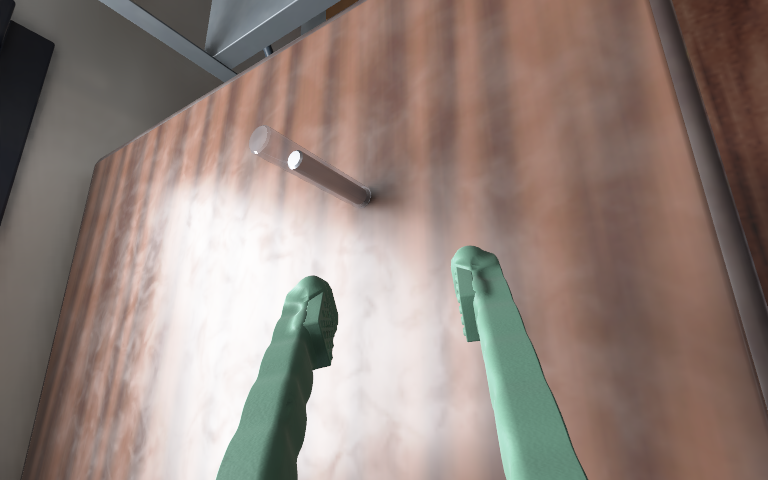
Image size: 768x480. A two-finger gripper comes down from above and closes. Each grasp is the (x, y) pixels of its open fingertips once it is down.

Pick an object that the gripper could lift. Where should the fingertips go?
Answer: [[315, 200], [340, 155]]

